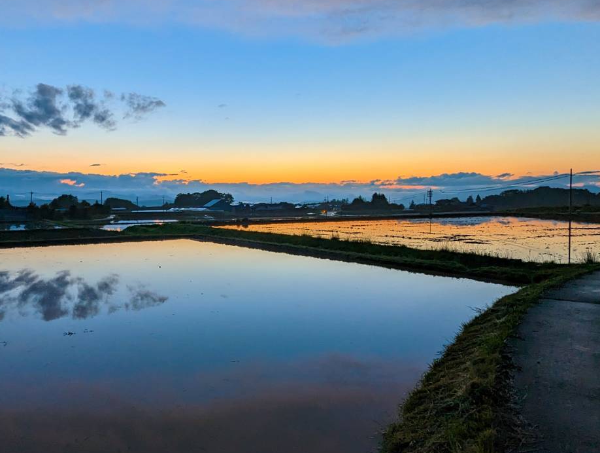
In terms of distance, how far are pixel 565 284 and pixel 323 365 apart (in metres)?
7.47

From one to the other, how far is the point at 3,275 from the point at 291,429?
12.1m

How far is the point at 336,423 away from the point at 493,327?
3.85m

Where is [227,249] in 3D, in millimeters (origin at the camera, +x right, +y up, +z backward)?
(-3812, -1198, -20971)

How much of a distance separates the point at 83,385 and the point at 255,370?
225 centimetres

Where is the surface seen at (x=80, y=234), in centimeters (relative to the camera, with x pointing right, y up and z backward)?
(-1515, -61, -2677)

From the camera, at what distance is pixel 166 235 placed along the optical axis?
28097mm

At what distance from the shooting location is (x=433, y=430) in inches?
163

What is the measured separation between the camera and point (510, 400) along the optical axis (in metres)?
4.36

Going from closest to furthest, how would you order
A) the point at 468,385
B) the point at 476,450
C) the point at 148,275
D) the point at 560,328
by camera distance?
1. the point at 476,450
2. the point at 468,385
3. the point at 560,328
4. the point at 148,275

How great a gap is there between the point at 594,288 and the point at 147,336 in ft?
31.0

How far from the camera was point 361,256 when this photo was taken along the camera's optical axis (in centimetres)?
1777

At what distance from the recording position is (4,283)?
35.2 feet

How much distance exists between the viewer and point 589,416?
407 cm

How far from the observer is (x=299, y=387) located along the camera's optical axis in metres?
5.33

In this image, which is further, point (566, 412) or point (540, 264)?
point (540, 264)

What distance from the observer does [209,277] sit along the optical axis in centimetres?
1279

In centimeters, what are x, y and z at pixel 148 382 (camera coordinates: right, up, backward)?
(-198, -202, -522)

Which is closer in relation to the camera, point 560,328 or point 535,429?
point 535,429

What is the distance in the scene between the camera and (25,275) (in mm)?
12071

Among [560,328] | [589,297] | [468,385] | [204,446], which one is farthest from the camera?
[589,297]

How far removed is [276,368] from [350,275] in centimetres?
820
